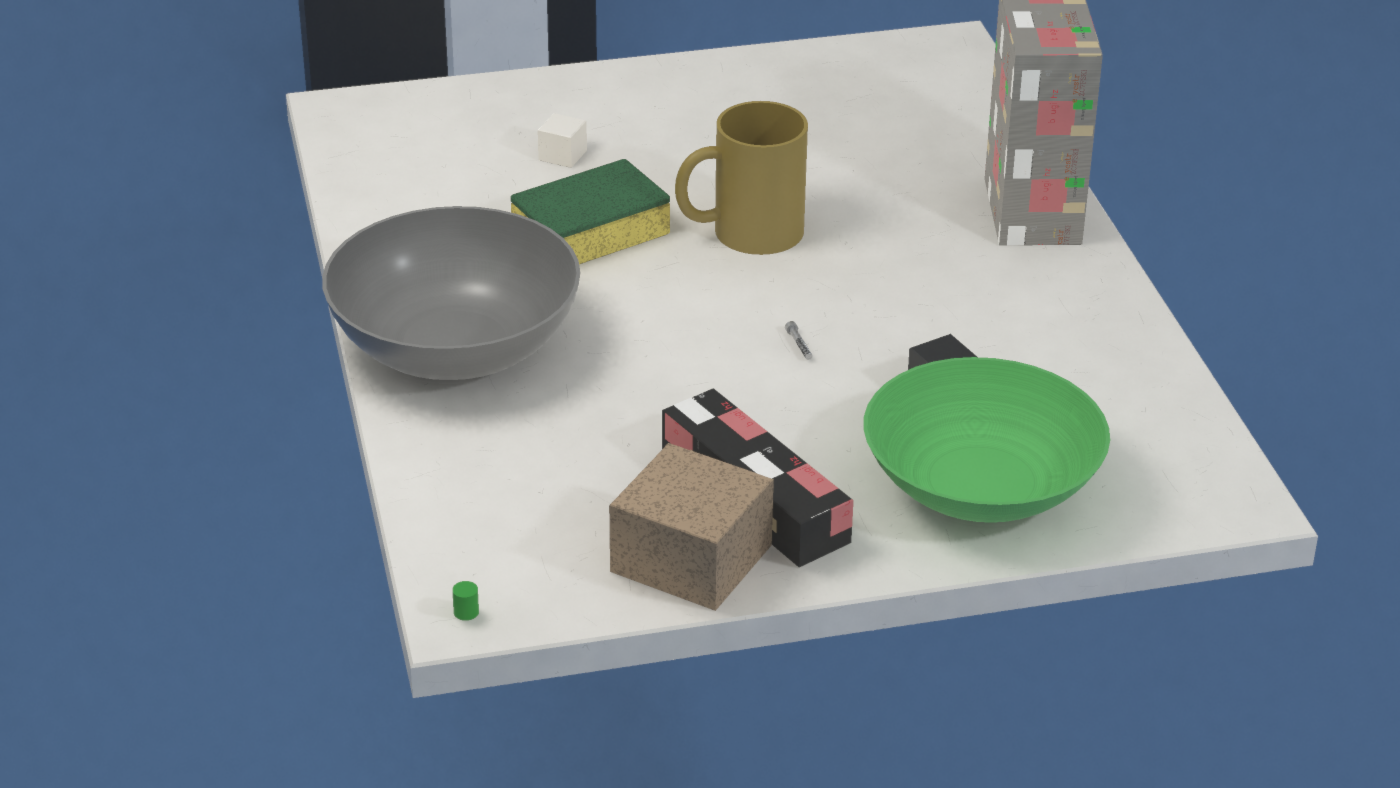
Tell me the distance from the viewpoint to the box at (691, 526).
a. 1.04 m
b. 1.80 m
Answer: b
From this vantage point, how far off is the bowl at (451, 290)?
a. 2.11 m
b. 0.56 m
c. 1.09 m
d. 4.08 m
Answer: a
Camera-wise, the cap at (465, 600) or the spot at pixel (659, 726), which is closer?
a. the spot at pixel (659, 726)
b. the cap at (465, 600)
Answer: b
